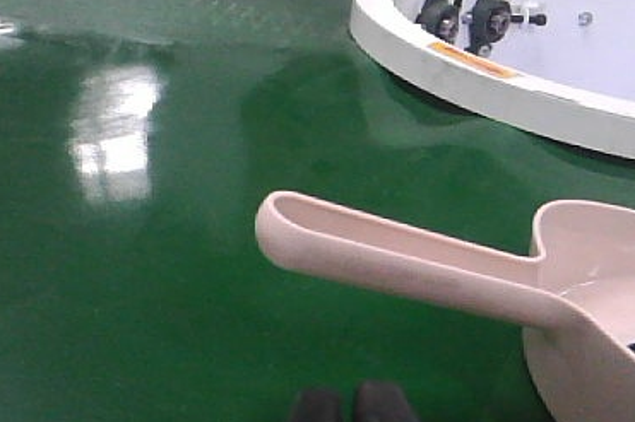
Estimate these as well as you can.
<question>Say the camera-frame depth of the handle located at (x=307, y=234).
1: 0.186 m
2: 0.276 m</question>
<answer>2</answer>
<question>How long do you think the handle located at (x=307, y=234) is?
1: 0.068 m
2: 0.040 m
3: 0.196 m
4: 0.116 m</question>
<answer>4</answer>
